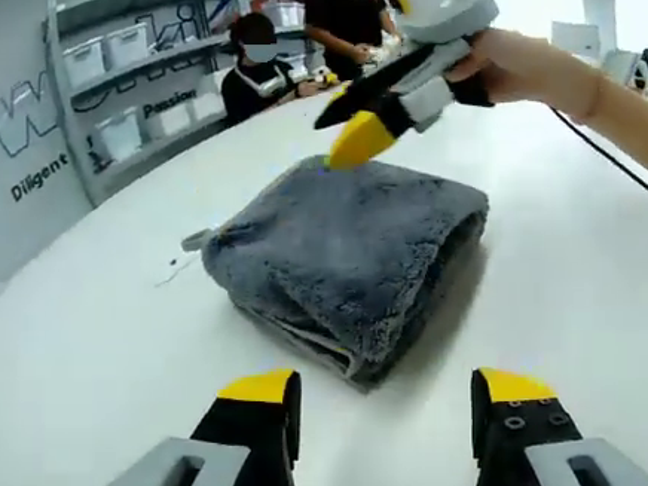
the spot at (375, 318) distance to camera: 5.9 in
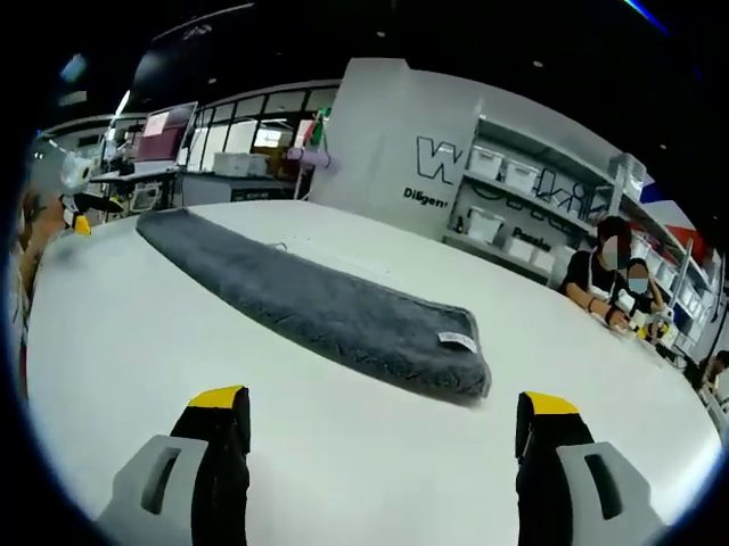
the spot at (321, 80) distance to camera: 110.3 in
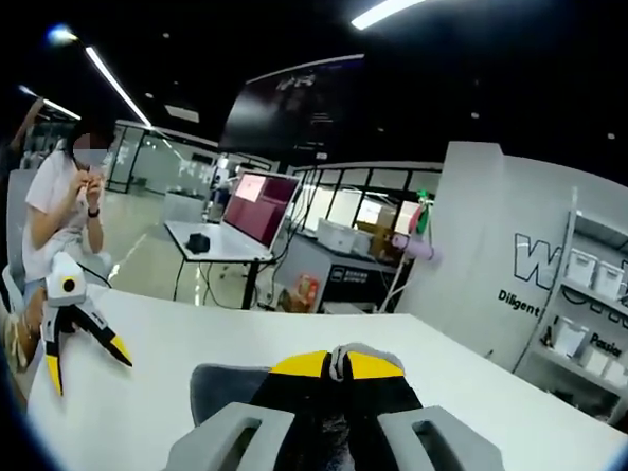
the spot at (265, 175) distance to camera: 29.6 in
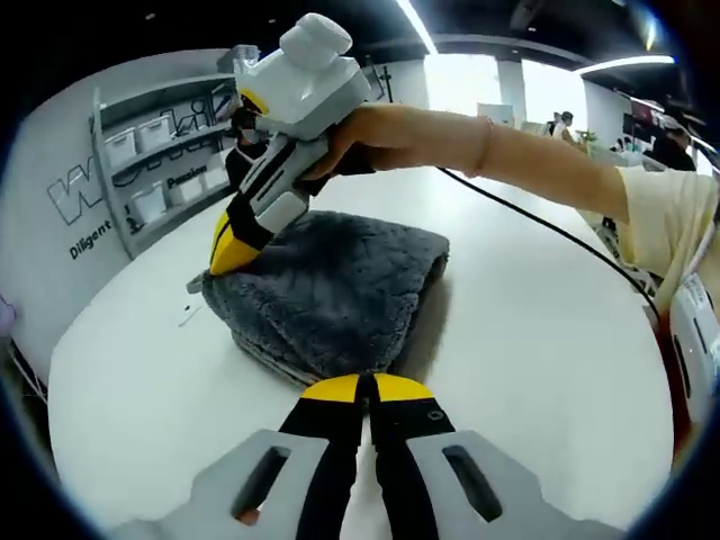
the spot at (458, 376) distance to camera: 6.2 in
